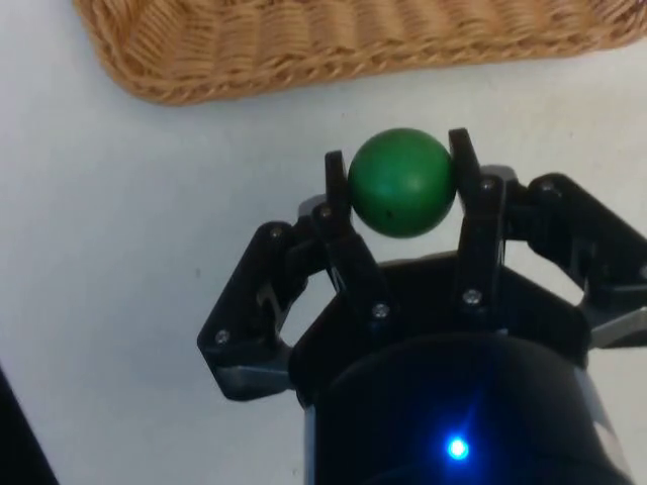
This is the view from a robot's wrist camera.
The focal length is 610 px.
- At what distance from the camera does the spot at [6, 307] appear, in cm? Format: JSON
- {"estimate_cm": 48.9}
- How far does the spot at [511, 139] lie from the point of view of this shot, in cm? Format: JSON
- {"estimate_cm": 40.4}
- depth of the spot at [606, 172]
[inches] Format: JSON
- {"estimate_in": 16.2}
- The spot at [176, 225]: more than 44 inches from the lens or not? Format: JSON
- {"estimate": false}
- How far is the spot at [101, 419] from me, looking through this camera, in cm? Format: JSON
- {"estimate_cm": 54.7}
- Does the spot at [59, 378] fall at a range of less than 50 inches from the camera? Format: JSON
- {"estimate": true}
